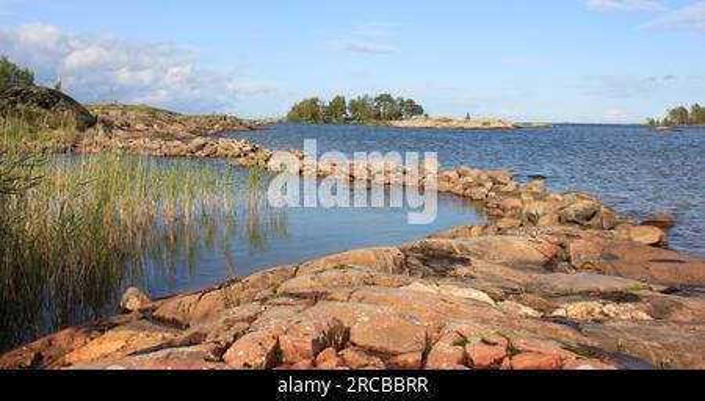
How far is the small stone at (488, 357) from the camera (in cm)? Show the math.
Edge pixels: (465, 353), (506, 353)
Real span ≈ 35.5 cm
Span in the image = 506 - 465 = 41 px
Focal length ≈ 630 px
Depth = focal length · real span / span in the image = 630 · 35.5 / 41 = 545.5 cm
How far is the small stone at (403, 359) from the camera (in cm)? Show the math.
Edge pixels: (387, 362), (422, 360)
Real span ≈ 30.1 cm
Span in the image = √((422 - 387)² + (362 - 360)²) = 35 px
Depth = focal length · real span / span in the image = 630 · 30.1 / 35 = 541.8 cm
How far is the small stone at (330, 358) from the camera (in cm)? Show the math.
Edge pixels: (315, 361), (343, 361)
Real span ≈ 24.1 cm
Span in the image = 343 - 315 = 28 px
Depth = focal length · real span / span in the image = 630 · 24.1 / 28 = 542.2 cm
